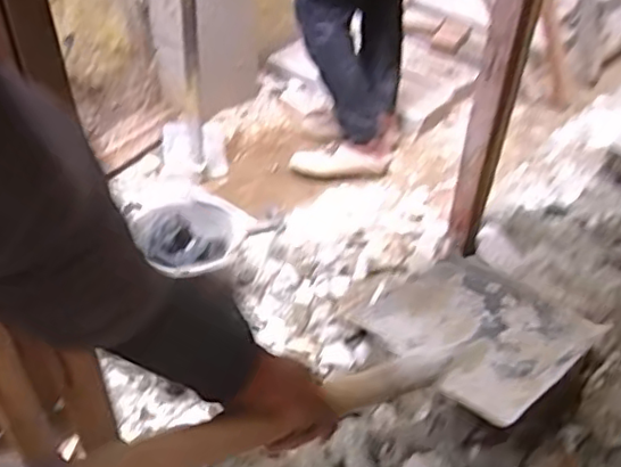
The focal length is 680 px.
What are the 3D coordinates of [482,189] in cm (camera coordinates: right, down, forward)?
(37.6, -9.3, 152.3)

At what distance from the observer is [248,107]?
199.9 cm

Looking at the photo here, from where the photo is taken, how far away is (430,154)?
191.7 centimetres

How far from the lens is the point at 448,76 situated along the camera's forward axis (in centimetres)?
214.2

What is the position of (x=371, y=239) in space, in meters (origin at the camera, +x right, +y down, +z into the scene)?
(0.136, 0.016, 1.540)

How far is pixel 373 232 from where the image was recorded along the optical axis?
1.591 metres

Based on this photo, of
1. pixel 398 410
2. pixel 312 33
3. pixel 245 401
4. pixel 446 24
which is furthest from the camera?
pixel 446 24

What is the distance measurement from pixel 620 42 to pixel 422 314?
1.853 metres

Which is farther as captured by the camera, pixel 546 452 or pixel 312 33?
pixel 312 33

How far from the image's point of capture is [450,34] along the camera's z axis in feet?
7.241

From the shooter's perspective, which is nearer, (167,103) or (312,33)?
(312,33)

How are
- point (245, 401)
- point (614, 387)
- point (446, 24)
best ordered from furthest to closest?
point (446, 24)
point (614, 387)
point (245, 401)

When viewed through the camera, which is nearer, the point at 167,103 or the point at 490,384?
the point at 490,384

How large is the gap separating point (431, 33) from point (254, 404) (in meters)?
1.937

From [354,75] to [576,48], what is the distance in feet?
3.052

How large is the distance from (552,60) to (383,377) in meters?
1.814

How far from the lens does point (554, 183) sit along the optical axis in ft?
6.077

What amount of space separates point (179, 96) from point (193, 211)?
0.614 m

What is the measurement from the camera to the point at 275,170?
1887mm

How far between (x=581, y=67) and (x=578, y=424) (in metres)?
1.498

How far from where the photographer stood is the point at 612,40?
237.6cm

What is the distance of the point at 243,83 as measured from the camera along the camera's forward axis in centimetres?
204.7

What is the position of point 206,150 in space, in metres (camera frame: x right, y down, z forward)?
(-0.277, -0.216, 1.831)
